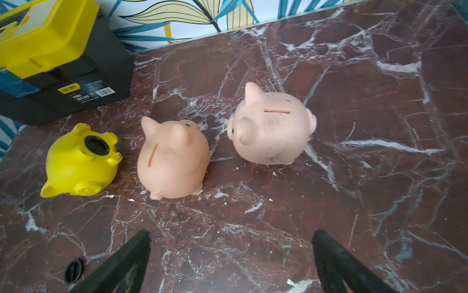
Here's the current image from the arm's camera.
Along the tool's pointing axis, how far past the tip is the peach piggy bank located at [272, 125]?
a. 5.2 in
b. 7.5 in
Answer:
a.
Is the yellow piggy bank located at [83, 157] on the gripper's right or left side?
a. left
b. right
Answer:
a.
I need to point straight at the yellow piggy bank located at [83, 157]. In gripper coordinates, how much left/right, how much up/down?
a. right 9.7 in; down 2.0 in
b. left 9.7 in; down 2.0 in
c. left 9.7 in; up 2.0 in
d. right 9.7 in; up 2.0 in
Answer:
b.
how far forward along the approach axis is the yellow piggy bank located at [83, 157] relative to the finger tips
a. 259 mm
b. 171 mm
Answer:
b.
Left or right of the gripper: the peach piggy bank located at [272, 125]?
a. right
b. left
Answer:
a.
